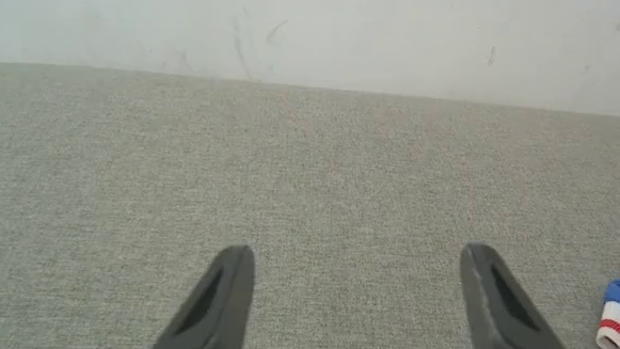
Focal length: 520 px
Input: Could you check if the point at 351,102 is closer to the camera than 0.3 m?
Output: No.
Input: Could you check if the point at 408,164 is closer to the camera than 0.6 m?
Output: Yes.
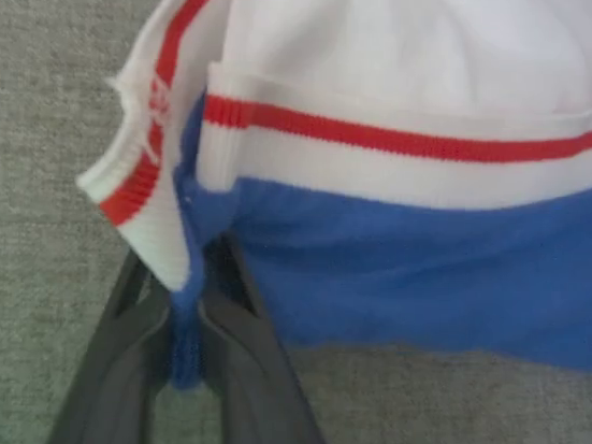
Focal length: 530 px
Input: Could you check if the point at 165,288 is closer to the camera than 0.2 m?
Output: Yes.
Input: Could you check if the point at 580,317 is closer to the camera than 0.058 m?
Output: No.
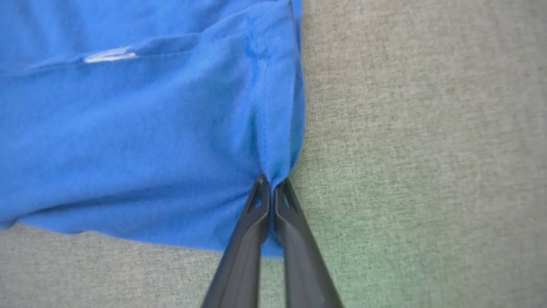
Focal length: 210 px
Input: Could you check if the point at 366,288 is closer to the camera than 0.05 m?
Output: No.
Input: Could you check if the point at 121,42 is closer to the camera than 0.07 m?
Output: No.
